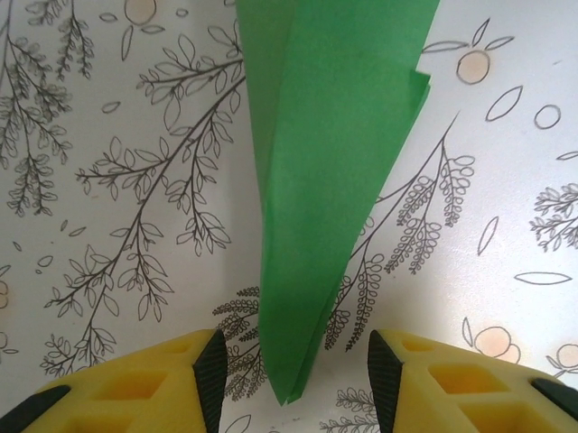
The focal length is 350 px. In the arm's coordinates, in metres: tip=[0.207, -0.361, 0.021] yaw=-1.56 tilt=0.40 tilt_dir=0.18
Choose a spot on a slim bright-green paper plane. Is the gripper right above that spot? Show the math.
Slim bright-green paper plane: at (325, 135)
Going straight down, the gripper lands at: (300, 337)
Offset right in the image ≈ 0.008 m
Offset up in the image ≈ 0.055 m
Image right, in the arm's axes = (cos(yaw), sin(yaw)) = (cos(-1.56), sin(-1.56)) = (0.011, -1.000)
Image up, in the arm's axes = (-sin(yaw), cos(yaw)) = (1.000, 0.011)
Move = offset right · image right + offset up · image up = 0.008 · (0.011, -1.000) + 0.055 · (1.000, 0.011) = (0.055, -0.007) m
Goal = tip + move = (0.207, -0.361) + (0.055, -0.007) = (0.262, -0.368) m
Distance to move = √(0.055² + (-0.007)²) = 0.055 m
Lined up (within 0.02 m)? 0.055 ≥ 0.02, so no
